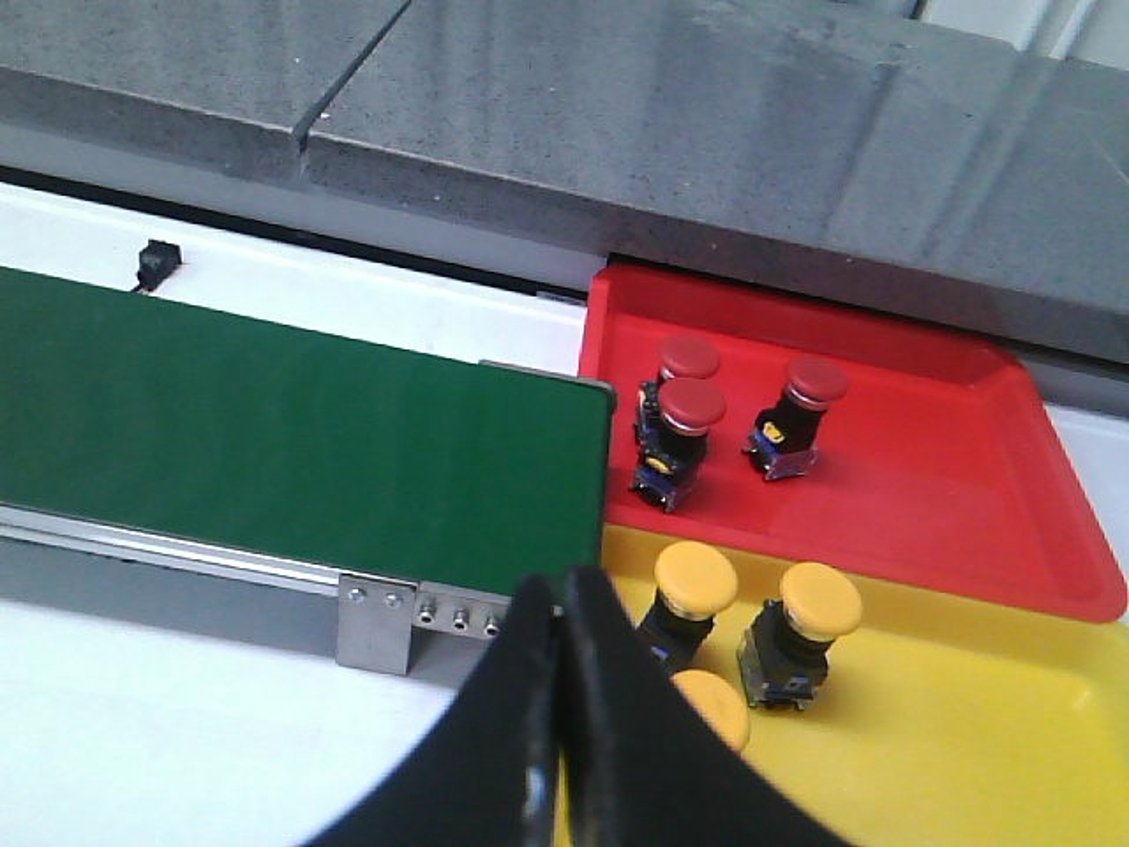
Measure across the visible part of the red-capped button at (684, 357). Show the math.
True size ~ 3.5 cm
Endpoints: (660, 357), (718, 357)
Apparent size = 718 - 660 = 58 px
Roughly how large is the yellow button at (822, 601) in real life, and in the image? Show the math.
True size ~ 3.6 cm
Endpoints: (803, 563), (839, 635)
Apparent size = sqrt((839 - 803)**2 + (635 - 563)**2) = 80 px
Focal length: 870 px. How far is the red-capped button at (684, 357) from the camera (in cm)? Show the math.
Depth = focal length * true size / apparent size = 870 * 3.5 / 58 = 52.5 cm
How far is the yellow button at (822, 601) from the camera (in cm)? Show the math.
Depth = focal length * true size / apparent size = 870 * 3.6 / 80 = 39.1 cm
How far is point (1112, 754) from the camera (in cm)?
44.4
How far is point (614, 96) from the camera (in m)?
0.730
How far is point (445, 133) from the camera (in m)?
0.624
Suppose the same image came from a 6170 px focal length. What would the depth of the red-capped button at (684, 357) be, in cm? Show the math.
Depth = focal length * true size / apparent size = 6170 * 3.5 / 58 = 372.3 cm
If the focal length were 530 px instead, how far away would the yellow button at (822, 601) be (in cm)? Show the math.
Depth = focal length * true size / apparent size = 530 * 3.6 / 80 = 23.9 cm
